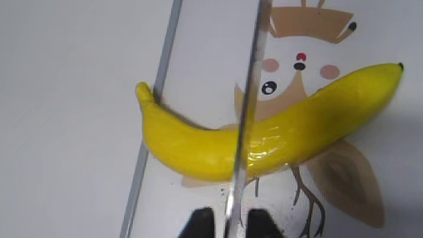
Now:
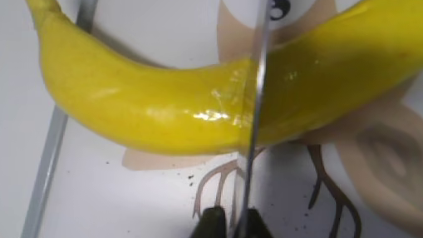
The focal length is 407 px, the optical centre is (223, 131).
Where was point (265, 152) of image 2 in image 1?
[265, 174]
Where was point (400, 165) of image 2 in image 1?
[345, 176]
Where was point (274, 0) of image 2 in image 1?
[266, 83]
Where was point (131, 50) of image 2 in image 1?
[185, 116]
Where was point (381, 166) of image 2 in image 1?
[334, 177]
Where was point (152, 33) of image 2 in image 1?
[197, 106]
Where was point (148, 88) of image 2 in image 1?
[198, 139]
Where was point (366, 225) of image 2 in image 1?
[327, 213]
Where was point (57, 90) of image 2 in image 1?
[149, 142]
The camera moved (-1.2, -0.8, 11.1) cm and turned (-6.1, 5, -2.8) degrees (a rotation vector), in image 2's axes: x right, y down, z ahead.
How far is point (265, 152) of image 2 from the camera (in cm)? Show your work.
Same point in image 1: (265, 174)
Lens distortion: small
Corrected for the turn = (265, 174) rotated by (6.1, -5, 2.8) degrees = (228, 132)
Shift in x = 228 - 265 = -37 px
Pixels from centre = 228 - 223 = 5 px
Depth = (focal length × move right - pixels from centre × move ahead) / shift = (407 × (-1.2) - 5 × 11.1) / (-37) = (-488.4 - 55.5) / (-37) = -543.9 / (-37) = 14.7 cm
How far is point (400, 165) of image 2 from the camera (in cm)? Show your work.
Same point in image 1: (345, 176)
Lens distortion: small
Corrected for the turn = (345, 176) rotated by (6.1, -5, 2.8) degrees = (305, 137)
Shift in x = 305 - 400 = -95 px
Pixels from centre = 305 - 223 = 82 px
Depth = (focal length × move right - pixels from centre × move ahead) / shift = (407 × (-1.2) - 82 × 11.1) / (-95) = (-488.4 - 910.2) / (-95) = -1398.6 / (-95) = 14.7 cm
